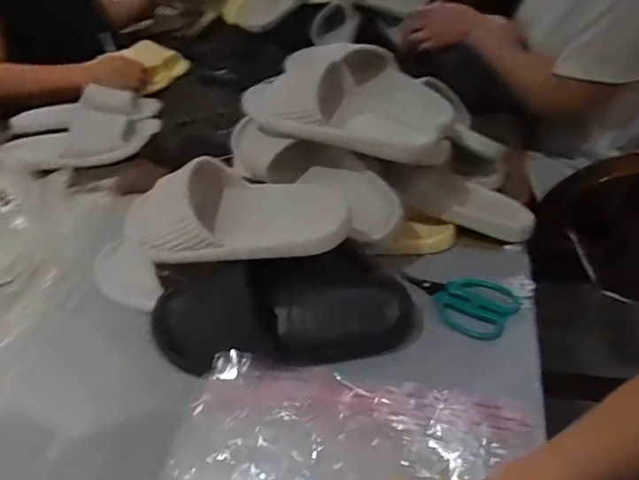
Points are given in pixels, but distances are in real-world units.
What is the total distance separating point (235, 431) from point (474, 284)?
1.071 feet

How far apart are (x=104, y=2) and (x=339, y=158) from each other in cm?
121.4

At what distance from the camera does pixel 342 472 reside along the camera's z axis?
455 mm

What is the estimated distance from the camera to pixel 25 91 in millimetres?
1238

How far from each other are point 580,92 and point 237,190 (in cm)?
69.8

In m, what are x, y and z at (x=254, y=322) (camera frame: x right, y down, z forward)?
(-0.067, 0.085, 0.548)

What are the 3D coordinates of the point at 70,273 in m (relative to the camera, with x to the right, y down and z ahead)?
(-0.326, 0.043, 0.696)

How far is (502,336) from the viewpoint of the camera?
0.58m

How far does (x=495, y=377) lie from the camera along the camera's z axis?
1.787ft

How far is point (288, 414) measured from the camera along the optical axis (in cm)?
49.1

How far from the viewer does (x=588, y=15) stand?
913mm

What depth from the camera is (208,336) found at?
55.6 cm

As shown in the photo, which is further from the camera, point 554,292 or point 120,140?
point 554,292

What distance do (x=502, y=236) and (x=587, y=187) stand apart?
1.261ft

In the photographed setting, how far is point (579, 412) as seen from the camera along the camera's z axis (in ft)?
4.19

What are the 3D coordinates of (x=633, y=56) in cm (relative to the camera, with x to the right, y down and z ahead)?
(53.0, -31.0, 90.0)

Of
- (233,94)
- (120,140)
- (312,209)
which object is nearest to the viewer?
(312,209)

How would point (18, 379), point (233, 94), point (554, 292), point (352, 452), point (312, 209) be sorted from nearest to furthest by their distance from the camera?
point (352, 452) < point (312, 209) < point (18, 379) < point (233, 94) < point (554, 292)

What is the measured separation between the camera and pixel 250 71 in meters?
1.22

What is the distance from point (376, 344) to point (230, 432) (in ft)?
0.58

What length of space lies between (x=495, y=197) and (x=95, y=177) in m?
0.64

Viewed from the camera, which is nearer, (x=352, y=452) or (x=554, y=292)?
(x=352, y=452)

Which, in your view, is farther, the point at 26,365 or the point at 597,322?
the point at 597,322
